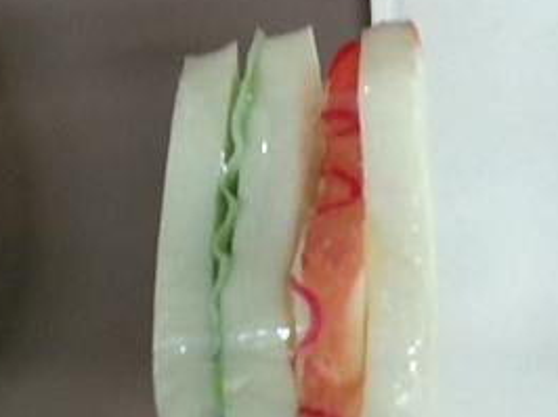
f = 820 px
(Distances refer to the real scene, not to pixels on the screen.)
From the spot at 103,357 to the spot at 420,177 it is 26.8 centimeters.
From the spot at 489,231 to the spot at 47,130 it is 18.2 centimeters.
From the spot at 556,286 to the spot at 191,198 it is 23.6 centimeters.
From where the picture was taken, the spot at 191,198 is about 14.2 centimeters away.
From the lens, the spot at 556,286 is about 33.4 centimeters away.
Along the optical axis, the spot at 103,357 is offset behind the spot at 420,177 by 23.9 centimeters.
